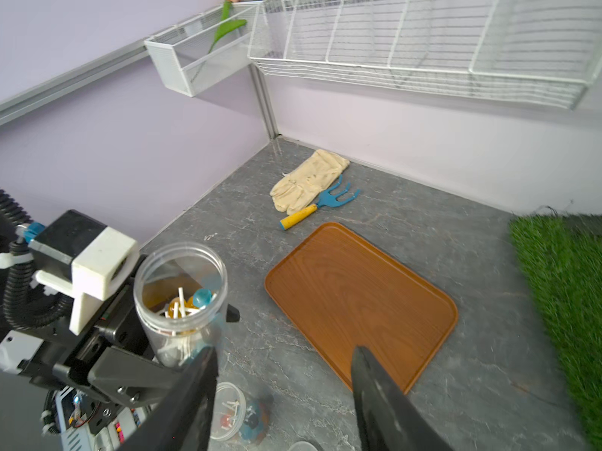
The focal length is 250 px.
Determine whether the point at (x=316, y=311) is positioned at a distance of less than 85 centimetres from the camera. Yes
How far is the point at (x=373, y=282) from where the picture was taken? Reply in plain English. It's 50.2 centimetres away.
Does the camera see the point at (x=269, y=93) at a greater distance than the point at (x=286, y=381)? Yes
